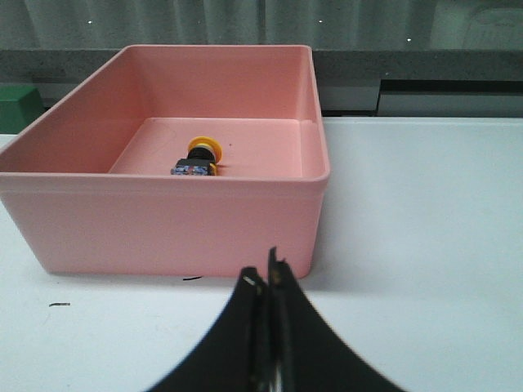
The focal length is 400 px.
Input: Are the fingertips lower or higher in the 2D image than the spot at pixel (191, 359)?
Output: higher
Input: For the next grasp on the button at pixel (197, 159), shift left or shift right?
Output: left
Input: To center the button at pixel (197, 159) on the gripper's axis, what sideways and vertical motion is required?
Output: left 69 millimetres, then down 48 millimetres
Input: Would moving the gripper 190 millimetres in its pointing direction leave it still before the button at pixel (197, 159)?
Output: yes
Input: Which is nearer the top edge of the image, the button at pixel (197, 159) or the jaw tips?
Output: the button at pixel (197, 159)
